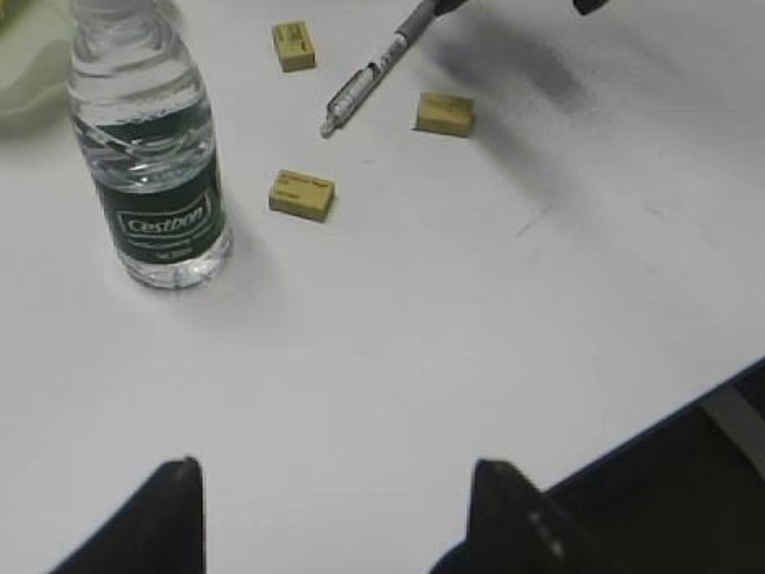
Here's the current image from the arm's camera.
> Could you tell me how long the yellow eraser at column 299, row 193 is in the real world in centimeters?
~3.3 cm
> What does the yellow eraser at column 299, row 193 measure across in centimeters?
~2.3 cm
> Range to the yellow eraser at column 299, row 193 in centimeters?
~43.6 cm
